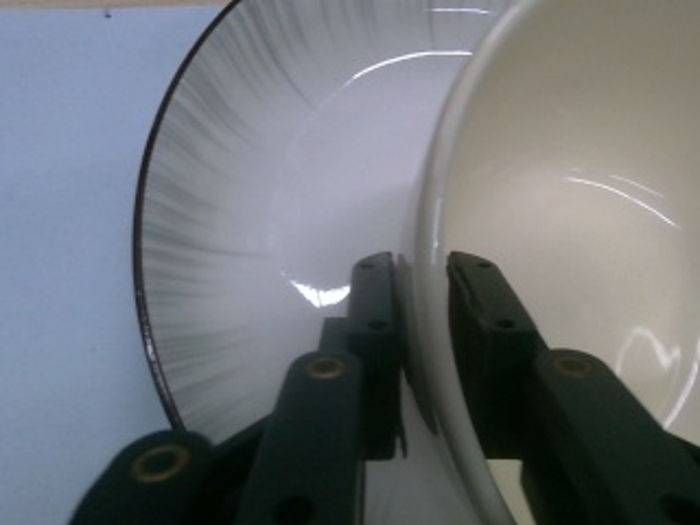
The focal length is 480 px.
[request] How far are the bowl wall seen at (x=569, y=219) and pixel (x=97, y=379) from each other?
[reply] Approx. 12 cm
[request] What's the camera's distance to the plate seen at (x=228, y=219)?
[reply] Approx. 11 cm
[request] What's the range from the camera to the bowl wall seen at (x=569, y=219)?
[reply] Approx. 12 cm
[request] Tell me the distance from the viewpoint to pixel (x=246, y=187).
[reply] Approx. 12 cm
